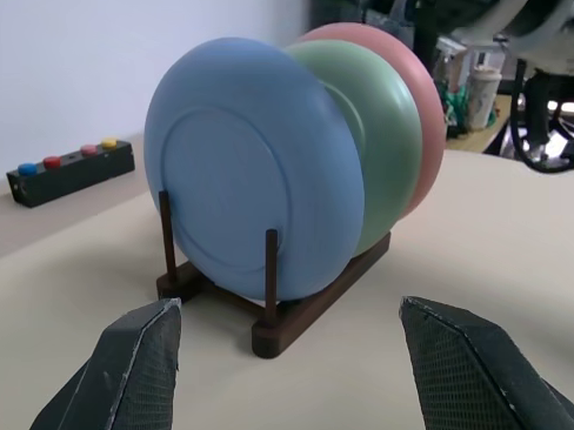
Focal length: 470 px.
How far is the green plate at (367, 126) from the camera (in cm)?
31.6
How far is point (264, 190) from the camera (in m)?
0.272
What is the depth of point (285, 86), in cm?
25.0
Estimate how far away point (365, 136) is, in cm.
29.0
